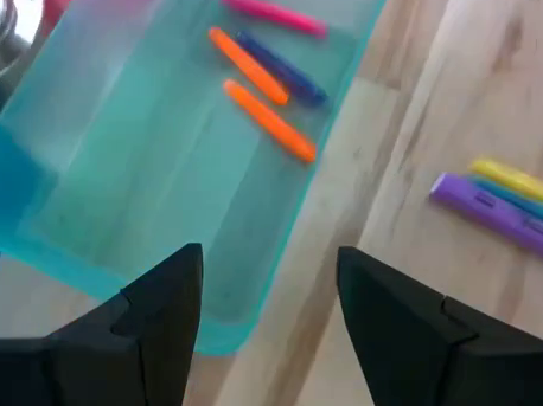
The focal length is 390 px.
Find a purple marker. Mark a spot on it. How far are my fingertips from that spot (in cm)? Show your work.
Where the fingertips would meet: pixel (278, 265), depth ≈ 11.0 cm
Purple marker: pixel (457, 193), depth ≈ 23.6 cm
Ahead = object depth − fingertip depth = 23.6 − 11.0 = 12.6 cm
Right of the fingertips ≈ 12.3 cm
Down from the fingertips ≈ -2.2 cm
Straight-line distance = √(ahead² + right² + down²) = √(12.6² + 12.3² + (-2.2)²) = 17.7 cm
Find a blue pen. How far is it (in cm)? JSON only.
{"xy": [304, 89], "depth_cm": 27.4}
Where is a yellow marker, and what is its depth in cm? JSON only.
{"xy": [512, 178], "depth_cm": 24.0}
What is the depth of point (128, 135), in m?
0.286
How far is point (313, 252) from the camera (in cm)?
24.9
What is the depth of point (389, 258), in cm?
24.3
